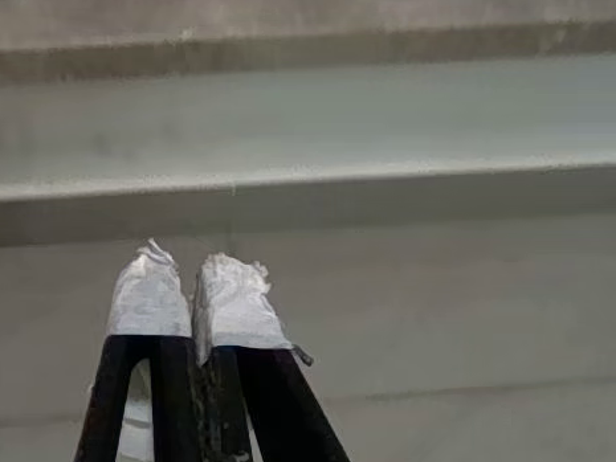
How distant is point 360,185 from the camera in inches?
39.24

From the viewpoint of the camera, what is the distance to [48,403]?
0.82m

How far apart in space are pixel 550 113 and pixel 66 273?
1.776ft

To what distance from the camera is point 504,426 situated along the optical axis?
881 mm

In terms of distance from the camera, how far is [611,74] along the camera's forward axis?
977 millimetres

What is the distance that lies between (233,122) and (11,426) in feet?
1.26

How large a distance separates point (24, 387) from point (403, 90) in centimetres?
48.7

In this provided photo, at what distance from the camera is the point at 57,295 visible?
0.91 meters

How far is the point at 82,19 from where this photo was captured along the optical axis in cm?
79.3

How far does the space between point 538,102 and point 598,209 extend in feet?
0.62

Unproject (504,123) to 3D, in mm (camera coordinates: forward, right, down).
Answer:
(994, 199, -112)

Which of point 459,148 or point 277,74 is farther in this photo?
point 459,148

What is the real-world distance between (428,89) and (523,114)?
0.12 meters

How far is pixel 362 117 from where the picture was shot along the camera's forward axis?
3.101 feet

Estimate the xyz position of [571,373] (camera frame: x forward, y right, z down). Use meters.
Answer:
(0.938, 0.259, 0.145)

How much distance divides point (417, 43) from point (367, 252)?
259 millimetres

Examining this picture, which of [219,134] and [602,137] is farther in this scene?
[602,137]

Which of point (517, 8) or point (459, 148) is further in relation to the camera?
point (459, 148)

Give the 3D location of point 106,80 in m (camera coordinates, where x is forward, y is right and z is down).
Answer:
(0.841, -0.196, -0.150)

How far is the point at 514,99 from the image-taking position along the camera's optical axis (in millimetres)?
973

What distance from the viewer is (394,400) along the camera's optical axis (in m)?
0.88
